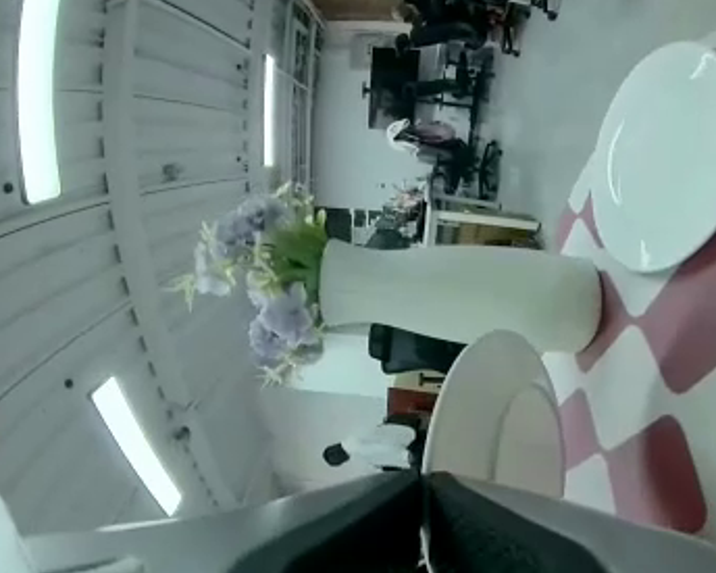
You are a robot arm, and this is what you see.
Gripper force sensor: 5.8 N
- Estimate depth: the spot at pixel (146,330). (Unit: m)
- About 2.33 m.
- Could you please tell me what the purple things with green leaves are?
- Flowers
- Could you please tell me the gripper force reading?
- 5.8 N
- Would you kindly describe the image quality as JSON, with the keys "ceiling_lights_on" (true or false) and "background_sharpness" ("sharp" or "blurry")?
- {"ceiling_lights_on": true, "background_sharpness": "blurry"}
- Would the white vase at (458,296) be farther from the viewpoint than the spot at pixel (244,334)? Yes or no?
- No.
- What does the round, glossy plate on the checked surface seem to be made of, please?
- Ceramic, or something similar
